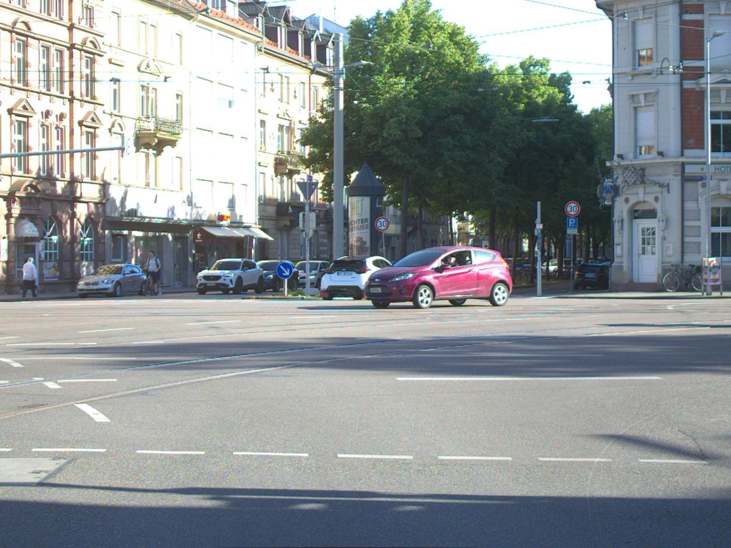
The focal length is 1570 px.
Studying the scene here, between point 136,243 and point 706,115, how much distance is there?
3245 cm

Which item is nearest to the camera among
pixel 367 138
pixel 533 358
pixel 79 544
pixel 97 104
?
pixel 79 544

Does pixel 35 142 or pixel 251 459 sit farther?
pixel 35 142

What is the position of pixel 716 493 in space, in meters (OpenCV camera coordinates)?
(2.16, 1.35, 9.69)

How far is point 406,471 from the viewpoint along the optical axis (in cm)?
1037

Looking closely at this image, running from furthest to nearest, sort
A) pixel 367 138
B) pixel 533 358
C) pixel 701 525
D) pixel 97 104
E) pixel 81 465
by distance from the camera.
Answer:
pixel 97 104 → pixel 367 138 → pixel 533 358 → pixel 81 465 → pixel 701 525

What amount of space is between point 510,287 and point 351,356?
18088 millimetres

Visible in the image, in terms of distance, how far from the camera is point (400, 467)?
413 inches

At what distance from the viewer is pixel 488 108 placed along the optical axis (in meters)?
71.1

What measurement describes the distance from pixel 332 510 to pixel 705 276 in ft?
165

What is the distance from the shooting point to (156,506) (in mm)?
8772

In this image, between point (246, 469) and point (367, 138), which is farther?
point (367, 138)

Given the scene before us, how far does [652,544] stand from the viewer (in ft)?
26.4

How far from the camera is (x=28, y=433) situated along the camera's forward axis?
11964mm

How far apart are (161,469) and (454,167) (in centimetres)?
5879

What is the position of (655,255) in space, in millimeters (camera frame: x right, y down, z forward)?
(10973, -679, 59385)

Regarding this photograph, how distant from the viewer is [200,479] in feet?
31.9

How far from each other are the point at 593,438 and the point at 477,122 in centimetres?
5767

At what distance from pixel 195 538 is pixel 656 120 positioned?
53099mm

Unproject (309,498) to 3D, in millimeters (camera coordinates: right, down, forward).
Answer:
(-333, 1315, 9216)

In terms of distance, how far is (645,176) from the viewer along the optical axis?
59242 mm

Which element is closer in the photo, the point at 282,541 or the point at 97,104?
the point at 282,541

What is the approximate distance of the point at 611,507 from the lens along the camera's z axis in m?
9.15
